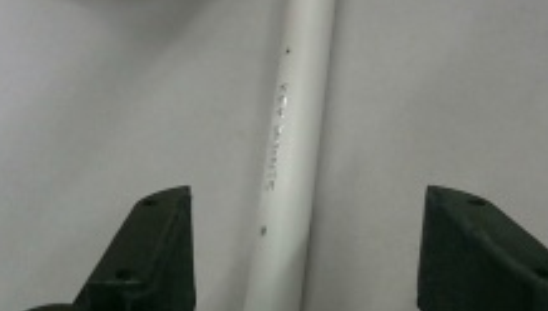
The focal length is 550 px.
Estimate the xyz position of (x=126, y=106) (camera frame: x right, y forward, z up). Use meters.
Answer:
(-0.040, 0.148, 0.013)

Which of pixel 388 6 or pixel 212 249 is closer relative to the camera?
pixel 212 249

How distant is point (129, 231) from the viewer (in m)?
0.081

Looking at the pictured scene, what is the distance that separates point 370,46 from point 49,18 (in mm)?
93

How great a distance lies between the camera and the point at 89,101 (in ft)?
0.489

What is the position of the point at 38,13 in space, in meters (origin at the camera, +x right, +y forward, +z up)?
(-0.069, 0.161, 0.042)

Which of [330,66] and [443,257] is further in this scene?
[330,66]

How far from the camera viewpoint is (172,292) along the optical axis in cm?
7.8

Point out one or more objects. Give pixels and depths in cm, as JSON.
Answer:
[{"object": "white pen", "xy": [285, 191], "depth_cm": 12.6}]

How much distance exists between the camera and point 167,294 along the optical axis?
0.076 meters

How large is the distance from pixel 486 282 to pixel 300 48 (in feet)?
0.267

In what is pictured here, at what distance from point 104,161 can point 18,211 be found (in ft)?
0.082

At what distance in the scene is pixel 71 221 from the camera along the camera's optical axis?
5.35 inches

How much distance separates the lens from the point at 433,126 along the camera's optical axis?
14.3cm

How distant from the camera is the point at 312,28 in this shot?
0.471ft

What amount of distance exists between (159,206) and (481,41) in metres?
0.106

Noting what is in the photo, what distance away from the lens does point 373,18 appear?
156 millimetres

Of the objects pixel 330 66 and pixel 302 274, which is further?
pixel 330 66
